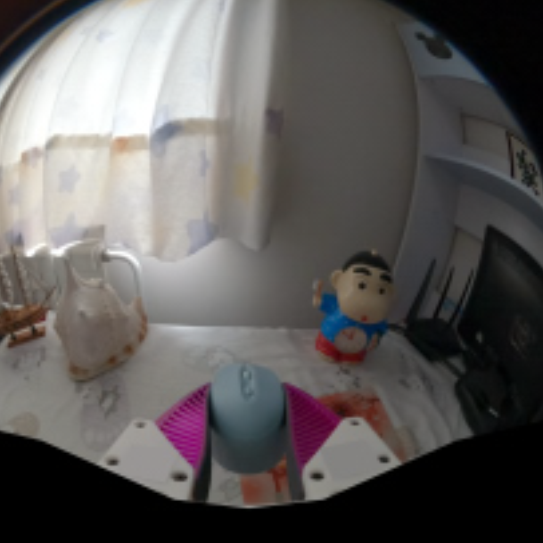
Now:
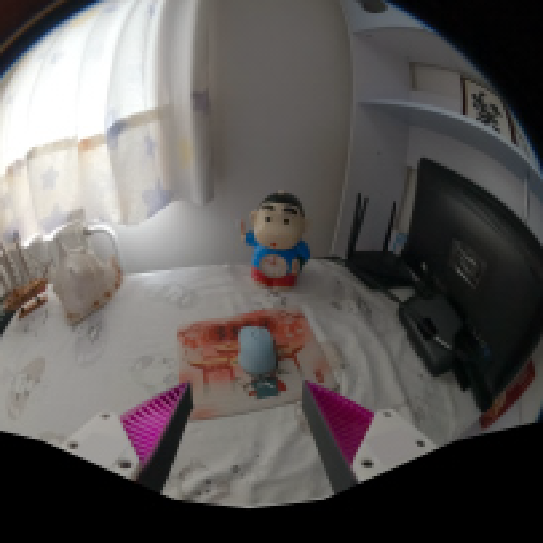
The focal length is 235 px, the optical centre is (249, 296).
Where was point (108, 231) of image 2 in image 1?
[131, 261]
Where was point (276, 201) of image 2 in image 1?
[370, 264]
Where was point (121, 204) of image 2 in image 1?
[156, 232]
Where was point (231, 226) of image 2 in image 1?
[280, 278]
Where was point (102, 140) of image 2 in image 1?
[145, 144]
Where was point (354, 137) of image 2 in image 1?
[417, 193]
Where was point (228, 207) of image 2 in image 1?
[281, 256]
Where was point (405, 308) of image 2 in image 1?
[463, 382]
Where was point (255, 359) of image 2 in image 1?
hidden
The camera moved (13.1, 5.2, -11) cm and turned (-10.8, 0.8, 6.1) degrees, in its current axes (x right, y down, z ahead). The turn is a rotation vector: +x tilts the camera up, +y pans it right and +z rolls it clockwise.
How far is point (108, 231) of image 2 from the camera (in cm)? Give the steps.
In image 1: (131, 261)
Lens distortion: too large to triangulate
Depth by eye ~ 67.5 cm
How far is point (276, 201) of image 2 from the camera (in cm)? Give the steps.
In image 1: (370, 264)
Lens distortion: too large to triangulate
Depth by eye ~ 44.0 cm
